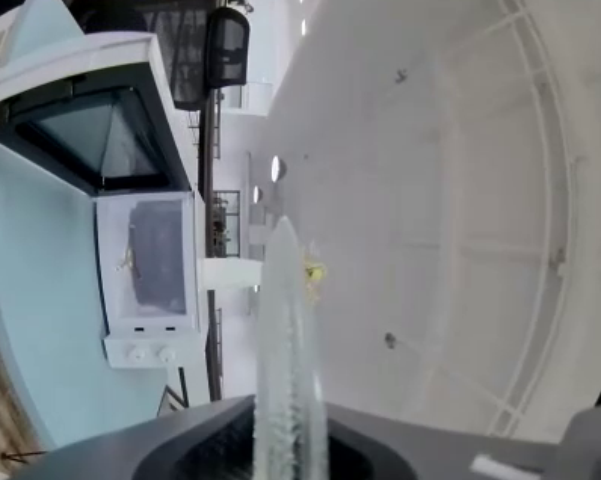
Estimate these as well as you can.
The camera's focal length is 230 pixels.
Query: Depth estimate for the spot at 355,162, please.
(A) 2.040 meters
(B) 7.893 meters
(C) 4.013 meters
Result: (C) 4.013 meters
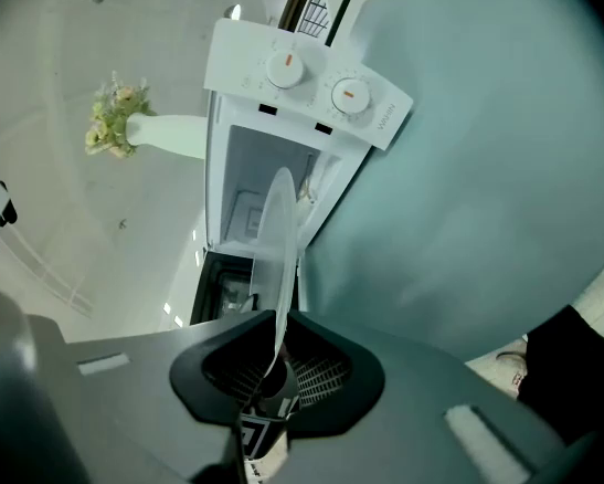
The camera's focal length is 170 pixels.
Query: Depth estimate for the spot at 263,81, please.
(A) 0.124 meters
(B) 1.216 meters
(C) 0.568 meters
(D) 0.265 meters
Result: (A) 0.124 meters
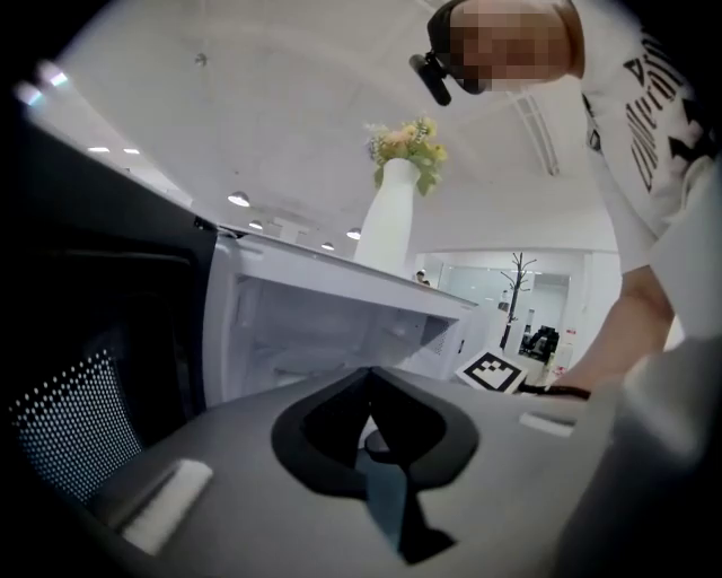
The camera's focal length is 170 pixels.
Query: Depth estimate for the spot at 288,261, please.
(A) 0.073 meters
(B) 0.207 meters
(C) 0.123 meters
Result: (C) 0.123 meters
